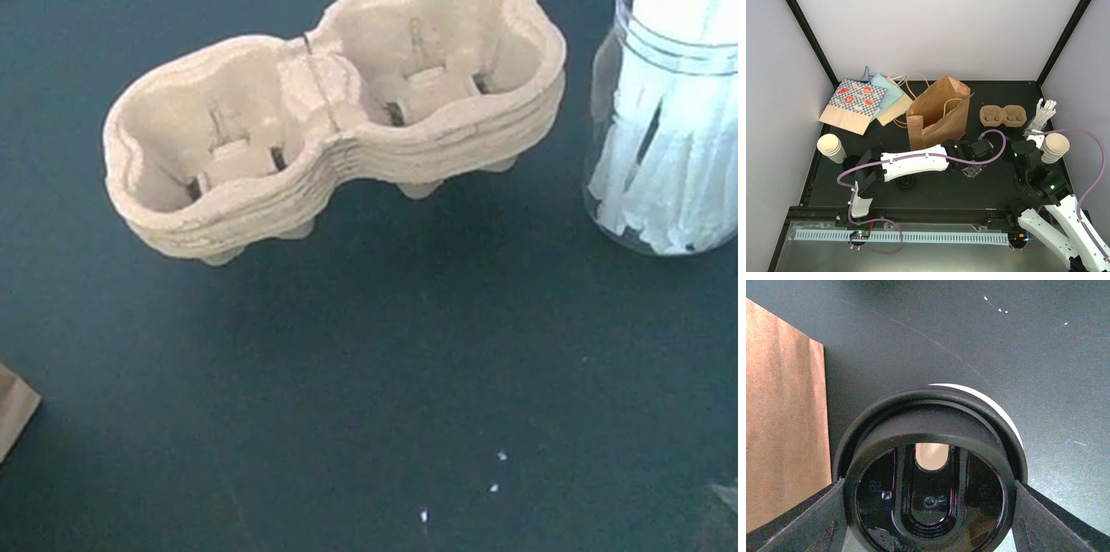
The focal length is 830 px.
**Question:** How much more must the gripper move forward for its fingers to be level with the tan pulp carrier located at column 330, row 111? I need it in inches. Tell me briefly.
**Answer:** 12 inches in the pointing direction.

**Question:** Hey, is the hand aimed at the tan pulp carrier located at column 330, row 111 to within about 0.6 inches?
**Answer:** No.

